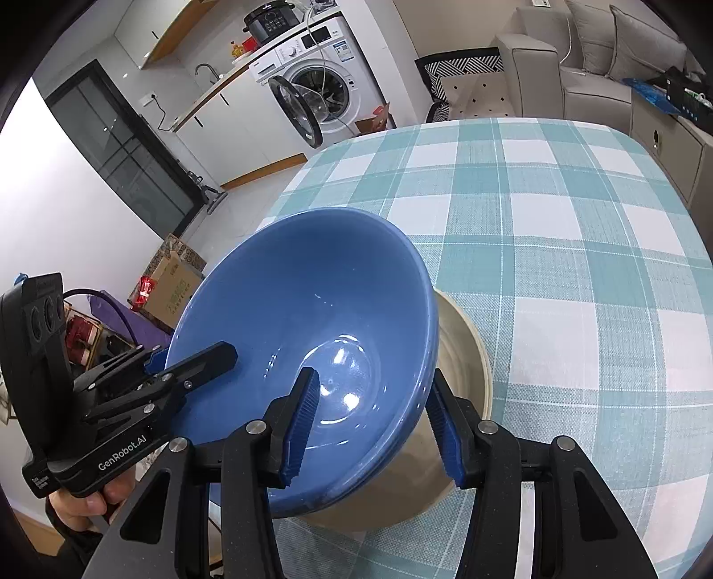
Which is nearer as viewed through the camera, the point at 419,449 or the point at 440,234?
the point at 419,449

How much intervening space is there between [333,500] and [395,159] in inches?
17.68

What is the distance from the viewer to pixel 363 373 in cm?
16.7

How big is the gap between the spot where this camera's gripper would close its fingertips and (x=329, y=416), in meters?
0.051

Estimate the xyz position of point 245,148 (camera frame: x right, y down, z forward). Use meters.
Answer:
(-0.947, -1.224, 1.673)

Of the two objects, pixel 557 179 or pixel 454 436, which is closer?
pixel 454 436

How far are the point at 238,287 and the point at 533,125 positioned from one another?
50.4cm

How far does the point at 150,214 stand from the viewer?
1640mm

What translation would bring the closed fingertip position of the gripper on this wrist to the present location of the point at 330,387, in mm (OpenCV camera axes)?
(-27, 15, 43)

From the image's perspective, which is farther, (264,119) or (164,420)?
(264,119)

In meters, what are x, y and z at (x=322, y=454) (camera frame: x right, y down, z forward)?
(-0.027, 0.084, 0.139)

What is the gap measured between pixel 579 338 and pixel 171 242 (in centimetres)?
182.5

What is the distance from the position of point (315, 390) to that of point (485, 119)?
1.725 feet

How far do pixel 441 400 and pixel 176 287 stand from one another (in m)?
1.430

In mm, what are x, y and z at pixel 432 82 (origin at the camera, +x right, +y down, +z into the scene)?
(396, -1427, 1248)

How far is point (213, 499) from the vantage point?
84mm

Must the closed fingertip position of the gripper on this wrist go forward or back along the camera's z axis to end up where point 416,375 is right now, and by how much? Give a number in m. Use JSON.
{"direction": "back", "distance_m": 0.042}

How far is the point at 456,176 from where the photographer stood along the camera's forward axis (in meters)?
0.321

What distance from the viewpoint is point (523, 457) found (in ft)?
0.215

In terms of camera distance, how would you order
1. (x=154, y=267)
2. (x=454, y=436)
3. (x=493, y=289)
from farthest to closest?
(x=154, y=267), (x=493, y=289), (x=454, y=436)

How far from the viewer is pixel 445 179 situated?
0.326 meters

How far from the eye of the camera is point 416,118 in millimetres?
1149

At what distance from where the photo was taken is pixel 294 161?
1.708 m

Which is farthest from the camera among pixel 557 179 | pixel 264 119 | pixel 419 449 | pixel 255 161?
pixel 255 161

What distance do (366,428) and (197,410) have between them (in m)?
0.107

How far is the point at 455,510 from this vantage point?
14.4cm

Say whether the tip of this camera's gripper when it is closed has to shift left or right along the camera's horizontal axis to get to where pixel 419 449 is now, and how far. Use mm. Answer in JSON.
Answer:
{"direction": "right", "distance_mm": 32}
